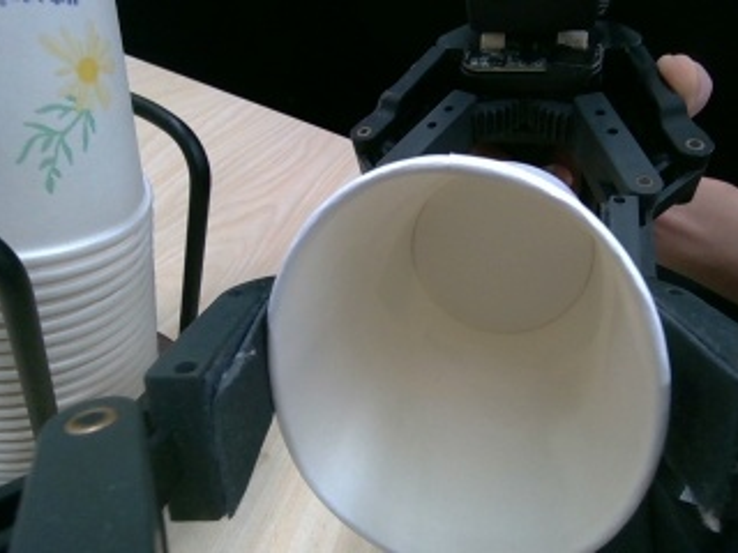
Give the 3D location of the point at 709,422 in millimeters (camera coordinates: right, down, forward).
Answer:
(45, 19, 62)

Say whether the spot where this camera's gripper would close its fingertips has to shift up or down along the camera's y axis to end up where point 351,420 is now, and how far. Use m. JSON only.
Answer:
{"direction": "down", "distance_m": 0.020}

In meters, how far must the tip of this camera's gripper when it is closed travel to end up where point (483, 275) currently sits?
0.01

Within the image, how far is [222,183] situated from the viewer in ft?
1.33

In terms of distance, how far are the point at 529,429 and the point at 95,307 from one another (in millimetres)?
121

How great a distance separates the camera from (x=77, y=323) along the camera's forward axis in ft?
0.47

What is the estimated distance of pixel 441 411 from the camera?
10.3 cm

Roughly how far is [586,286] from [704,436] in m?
0.05

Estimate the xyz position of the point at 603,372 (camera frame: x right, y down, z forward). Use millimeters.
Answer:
(42, 17, 86)

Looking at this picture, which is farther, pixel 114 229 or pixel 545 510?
pixel 114 229

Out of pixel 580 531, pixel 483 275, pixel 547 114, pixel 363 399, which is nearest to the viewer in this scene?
pixel 580 531

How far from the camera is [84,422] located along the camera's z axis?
0.215ft

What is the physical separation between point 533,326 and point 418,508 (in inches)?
2.09

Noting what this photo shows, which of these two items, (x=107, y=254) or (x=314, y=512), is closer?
(x=107, y=254)

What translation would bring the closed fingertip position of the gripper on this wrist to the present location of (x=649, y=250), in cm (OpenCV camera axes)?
(5.7, -1.5, 1.4)

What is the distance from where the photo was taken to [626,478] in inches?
2.78

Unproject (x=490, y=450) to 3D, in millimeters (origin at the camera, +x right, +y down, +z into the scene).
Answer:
(23, 33, 94)

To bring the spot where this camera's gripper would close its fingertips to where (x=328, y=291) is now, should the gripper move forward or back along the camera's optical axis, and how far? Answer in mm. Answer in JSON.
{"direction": "back", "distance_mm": 21}

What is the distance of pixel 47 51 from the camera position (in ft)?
0.36

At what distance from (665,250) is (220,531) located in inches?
12.42

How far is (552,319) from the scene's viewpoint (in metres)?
0.12

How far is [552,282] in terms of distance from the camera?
11.3 cm

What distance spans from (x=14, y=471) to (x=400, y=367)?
0.14m

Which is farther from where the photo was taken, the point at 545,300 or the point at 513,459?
the point at 545,300

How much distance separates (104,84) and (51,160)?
0.02 metres

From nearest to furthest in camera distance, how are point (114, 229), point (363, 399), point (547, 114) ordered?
point (363, 399) → point (114, 229) → point (547, 114)

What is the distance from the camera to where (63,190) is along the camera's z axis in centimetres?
12.4
